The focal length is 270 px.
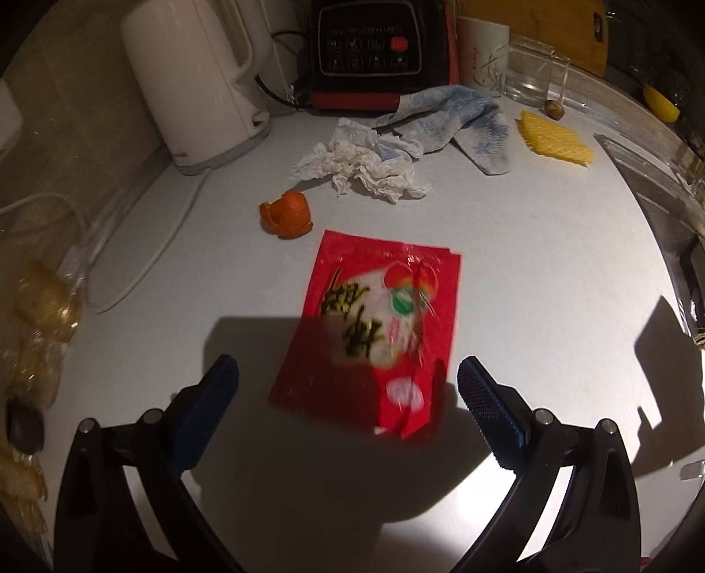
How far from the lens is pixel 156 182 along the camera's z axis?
0.312 m

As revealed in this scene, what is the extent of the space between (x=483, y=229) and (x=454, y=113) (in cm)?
13.8

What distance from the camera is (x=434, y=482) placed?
102 mm

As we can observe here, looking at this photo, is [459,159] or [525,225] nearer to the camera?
[525,225]

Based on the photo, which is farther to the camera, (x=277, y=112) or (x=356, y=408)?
(x=277, y=112)

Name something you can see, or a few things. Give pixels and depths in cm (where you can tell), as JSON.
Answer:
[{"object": "white counter", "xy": [529, 265], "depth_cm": 15.5}, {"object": "black-red appliance", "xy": [375, 53]}, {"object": "red snack wrapper", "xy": [375, 326], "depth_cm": 14.4}, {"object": "yellow sponge", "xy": [555, 139], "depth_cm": 21.9}, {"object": "blue-white cloth", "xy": [458, 119], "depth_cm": 21.4}, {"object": "orange peel", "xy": [287, 214], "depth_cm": 18.0}]

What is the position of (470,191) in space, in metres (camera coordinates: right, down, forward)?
(0.102, -0.080, 0.199)

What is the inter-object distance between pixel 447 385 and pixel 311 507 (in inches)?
3.73

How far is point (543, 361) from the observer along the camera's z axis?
0.122 meters

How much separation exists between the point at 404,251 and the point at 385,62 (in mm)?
235

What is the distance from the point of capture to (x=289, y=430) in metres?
0.126

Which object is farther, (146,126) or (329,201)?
(146,126)

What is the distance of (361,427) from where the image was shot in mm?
122

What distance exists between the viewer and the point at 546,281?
0.482 ft

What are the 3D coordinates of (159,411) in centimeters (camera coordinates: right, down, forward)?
(-6.1, 4.0, 6.5)

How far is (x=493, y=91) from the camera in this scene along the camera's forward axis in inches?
11.85

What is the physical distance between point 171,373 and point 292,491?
11.2 cm

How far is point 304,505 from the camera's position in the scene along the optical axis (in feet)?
0.337
